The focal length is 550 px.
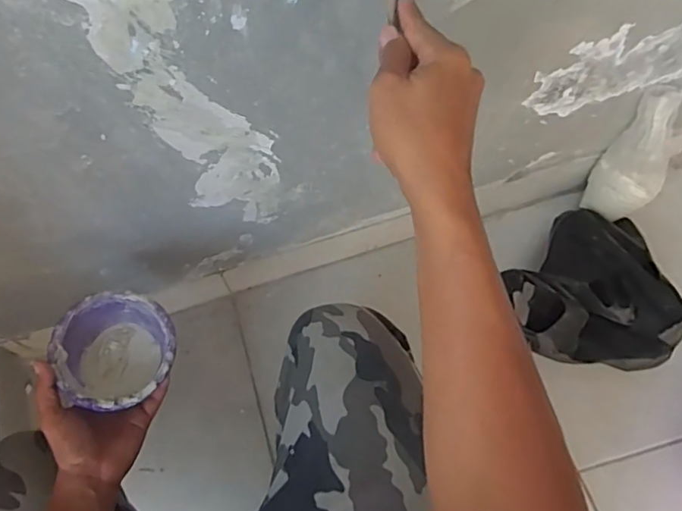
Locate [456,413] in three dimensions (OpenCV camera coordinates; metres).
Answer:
(0.067, 0.095, 0.349)

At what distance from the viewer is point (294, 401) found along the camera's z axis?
58.7 cm

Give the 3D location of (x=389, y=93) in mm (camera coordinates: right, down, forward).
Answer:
(29, -103, 347)

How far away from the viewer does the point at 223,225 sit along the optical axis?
69.5 centimetres

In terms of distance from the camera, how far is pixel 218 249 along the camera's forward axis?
0.755 meters

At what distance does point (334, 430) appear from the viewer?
0.543m

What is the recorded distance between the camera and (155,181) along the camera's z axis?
0.561m

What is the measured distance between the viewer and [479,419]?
1.121ft

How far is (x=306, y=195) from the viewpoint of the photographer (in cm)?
70.7

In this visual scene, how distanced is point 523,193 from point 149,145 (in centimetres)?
66.1

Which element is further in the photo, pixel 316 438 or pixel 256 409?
pixel 256 409

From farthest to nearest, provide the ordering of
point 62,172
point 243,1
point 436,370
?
point 62,172
point 243,1
point 436,370

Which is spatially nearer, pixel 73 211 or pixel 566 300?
pixel 73 211

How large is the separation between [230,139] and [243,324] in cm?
43.3

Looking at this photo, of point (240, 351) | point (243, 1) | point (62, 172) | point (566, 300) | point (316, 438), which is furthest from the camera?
point (240, 351)

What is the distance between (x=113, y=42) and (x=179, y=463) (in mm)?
639

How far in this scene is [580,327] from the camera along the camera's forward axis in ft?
2.648

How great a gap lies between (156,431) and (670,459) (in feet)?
2.348

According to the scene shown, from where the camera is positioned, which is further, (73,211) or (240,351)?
(240,351)

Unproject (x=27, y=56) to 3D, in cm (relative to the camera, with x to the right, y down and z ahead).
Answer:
(-23.1, -14.7, 37.0)

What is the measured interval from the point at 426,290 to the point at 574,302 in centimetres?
50.6

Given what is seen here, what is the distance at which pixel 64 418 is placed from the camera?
0.512 metres

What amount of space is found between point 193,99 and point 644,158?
2.197 feet
